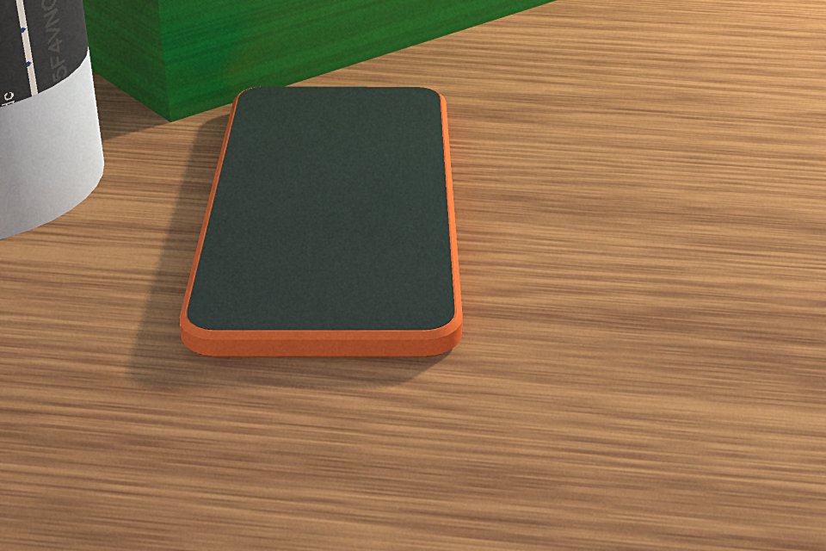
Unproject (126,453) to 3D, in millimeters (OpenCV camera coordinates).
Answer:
(-65, 40, 294)

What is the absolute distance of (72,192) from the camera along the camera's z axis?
0.39 meters

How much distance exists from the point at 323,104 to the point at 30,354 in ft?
0.48

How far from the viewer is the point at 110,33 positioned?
0.45m

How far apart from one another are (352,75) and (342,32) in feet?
0.05

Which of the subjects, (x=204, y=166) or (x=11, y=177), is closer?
(x=11, y=177)

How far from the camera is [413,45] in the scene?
49.5 cm

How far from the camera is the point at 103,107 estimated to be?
447mm

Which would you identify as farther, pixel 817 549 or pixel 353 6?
pixel 353 6

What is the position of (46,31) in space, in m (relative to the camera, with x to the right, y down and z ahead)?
(-0.102, -0.068, 0.358)

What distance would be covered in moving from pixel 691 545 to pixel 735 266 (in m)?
0.12

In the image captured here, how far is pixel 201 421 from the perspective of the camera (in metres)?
0.30

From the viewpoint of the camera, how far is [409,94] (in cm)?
43.9

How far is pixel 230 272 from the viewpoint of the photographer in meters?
0.34

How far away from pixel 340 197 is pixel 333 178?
0.039 ft

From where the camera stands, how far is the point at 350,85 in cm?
46.4

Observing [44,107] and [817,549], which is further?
[44,107]

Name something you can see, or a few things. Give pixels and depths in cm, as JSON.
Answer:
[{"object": "phone", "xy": [329, 228], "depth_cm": 36.3}]
